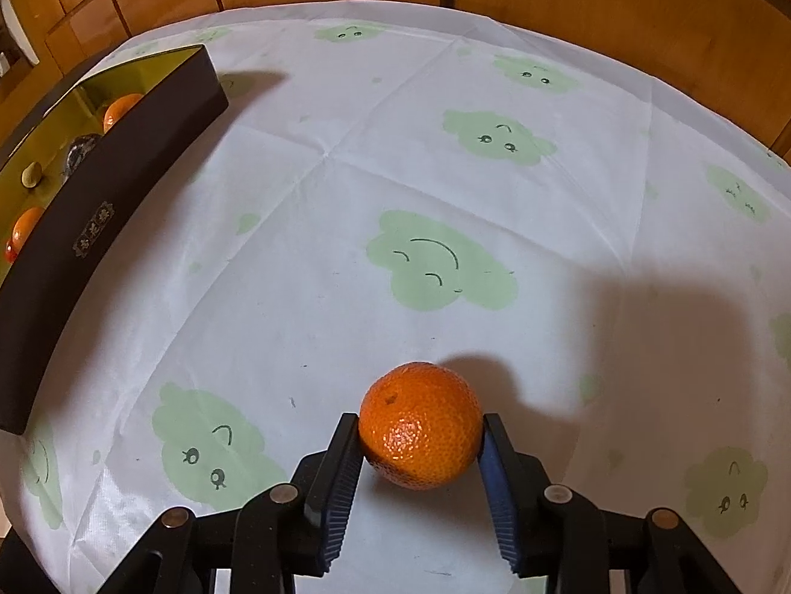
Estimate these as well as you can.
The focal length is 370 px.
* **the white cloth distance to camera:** 159 mm
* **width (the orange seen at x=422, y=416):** 36 mm
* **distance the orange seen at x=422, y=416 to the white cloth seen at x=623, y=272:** 125 mm
